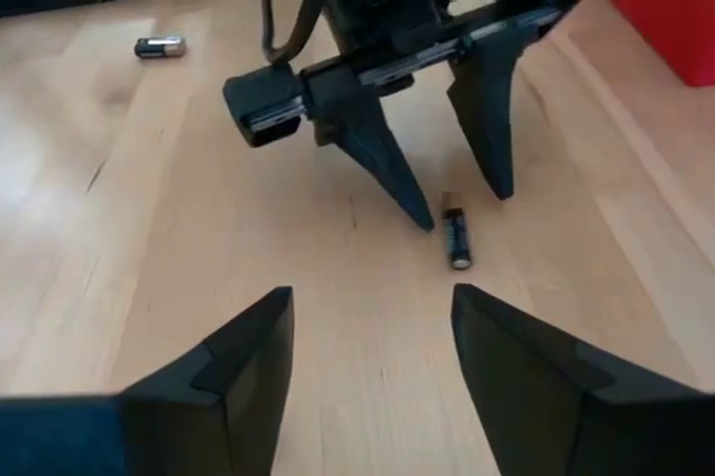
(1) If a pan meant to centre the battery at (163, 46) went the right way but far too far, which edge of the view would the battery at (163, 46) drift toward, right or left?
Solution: Right
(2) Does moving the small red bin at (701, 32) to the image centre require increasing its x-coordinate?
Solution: No
